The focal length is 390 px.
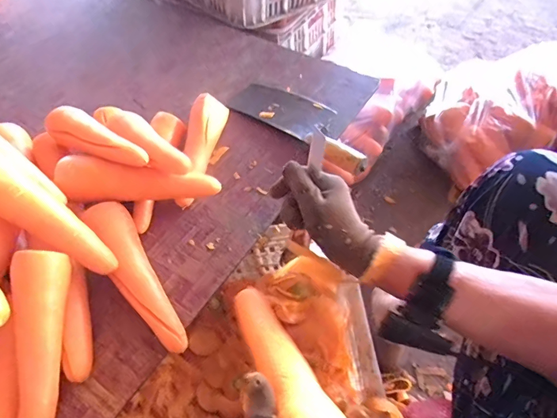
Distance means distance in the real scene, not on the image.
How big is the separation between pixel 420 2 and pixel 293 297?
122.3 cm

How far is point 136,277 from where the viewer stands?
1.508ft

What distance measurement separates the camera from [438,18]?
1309 mm

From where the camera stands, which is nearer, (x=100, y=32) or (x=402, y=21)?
(x=100, y=32)

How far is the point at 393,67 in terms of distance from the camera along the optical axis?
1179 millimetres

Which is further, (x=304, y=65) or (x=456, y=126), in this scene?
(x=456, y=126)

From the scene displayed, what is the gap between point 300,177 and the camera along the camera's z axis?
0.431 meters

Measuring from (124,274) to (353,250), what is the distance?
263mm

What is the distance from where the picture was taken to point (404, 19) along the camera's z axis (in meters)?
1.366

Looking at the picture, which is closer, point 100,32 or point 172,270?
point 172,270

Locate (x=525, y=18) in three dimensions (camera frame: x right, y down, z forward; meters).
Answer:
(0.807, -0.621, 1.286)

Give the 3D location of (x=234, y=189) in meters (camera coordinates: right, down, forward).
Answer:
(-0.063, -0.028, 0.568)

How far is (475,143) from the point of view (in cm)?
83.2

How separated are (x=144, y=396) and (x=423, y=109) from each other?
93.8 centimetres

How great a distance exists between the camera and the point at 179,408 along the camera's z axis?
2.026 ft

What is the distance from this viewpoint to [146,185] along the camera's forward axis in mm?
504

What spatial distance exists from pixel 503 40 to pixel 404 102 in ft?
1.830

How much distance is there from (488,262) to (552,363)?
0.480ft

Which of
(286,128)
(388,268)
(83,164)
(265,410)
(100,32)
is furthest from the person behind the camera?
(100,32)

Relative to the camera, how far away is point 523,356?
347mm

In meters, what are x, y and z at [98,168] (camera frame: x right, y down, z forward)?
(-0.224, -0.050, 0.490)

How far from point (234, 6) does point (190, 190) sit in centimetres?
49.2

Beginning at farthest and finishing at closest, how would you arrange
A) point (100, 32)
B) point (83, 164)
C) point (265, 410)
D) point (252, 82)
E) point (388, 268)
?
point (100, 32) → point (252, 82) → point (83, 164) → point (388, 268) → point (265, 410)
